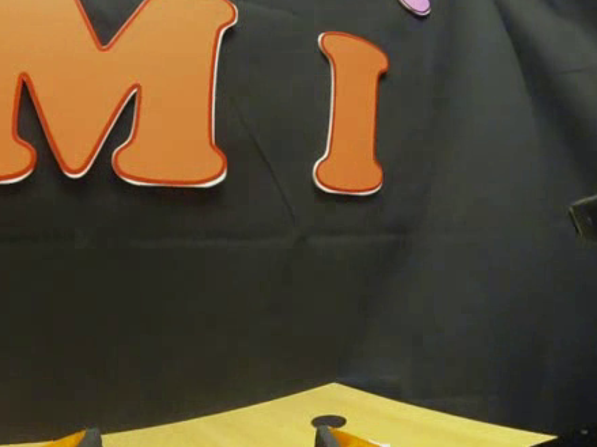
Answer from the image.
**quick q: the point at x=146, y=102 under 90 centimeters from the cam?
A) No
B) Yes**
B

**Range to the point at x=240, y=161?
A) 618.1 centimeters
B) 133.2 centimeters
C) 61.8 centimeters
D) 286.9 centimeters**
C

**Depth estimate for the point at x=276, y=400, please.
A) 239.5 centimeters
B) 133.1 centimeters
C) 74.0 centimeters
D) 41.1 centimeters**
C

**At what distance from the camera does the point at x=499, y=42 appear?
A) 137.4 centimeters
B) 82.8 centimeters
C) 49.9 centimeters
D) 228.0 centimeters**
B

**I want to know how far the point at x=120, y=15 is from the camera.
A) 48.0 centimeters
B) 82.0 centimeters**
A

